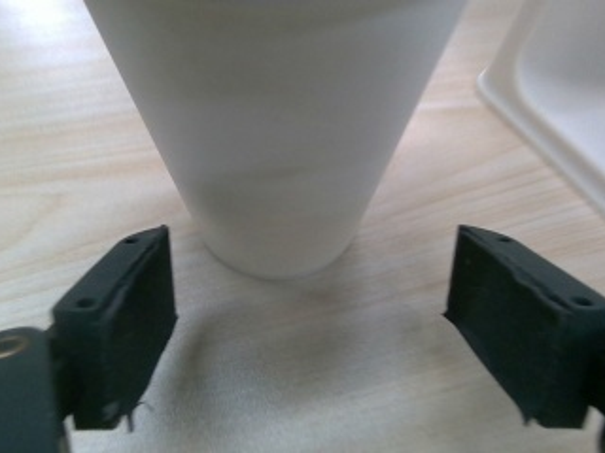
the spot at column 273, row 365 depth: 11.2 cm
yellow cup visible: false
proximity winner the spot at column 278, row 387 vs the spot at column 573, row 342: the spot at column 573, row 342
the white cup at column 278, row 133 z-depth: 7.0 cm
